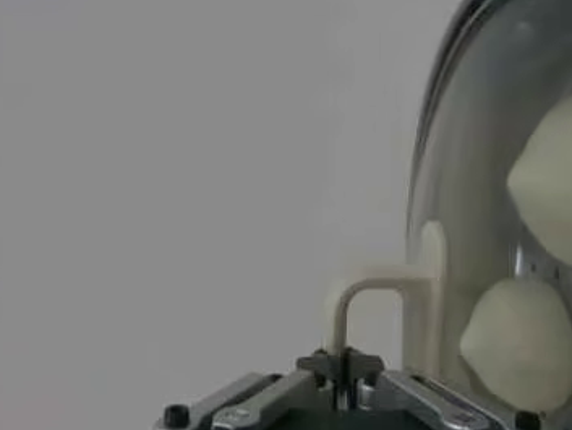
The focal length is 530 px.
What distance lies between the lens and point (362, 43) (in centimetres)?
48.8

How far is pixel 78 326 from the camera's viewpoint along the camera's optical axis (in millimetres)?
513

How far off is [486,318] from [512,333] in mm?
19

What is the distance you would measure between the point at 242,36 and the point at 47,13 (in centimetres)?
17.5

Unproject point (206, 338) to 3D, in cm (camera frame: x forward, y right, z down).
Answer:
(51.0, -7.5, 11.7)

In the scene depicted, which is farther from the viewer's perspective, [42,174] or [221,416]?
[42,174]

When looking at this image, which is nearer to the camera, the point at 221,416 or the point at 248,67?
the point at 221,416

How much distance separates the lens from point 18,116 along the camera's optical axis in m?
0.499

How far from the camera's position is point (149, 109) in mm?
497

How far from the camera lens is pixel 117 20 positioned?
49.1 cm

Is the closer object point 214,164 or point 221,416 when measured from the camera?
point 221,416

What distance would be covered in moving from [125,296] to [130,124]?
160mm

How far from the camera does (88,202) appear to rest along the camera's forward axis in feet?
1.651

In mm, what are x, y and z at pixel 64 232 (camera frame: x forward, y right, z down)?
(505, -205, 17)

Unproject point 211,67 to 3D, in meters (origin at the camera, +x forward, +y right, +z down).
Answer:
(0.493, -0.067, -0.134)

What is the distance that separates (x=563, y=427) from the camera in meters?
0.283

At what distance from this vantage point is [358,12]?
486 millimetres

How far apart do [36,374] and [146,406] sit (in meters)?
0.109

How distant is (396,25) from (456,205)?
0.791 feet

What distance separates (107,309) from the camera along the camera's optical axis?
1.680 feet

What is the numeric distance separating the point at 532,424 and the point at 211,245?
0.385 metres
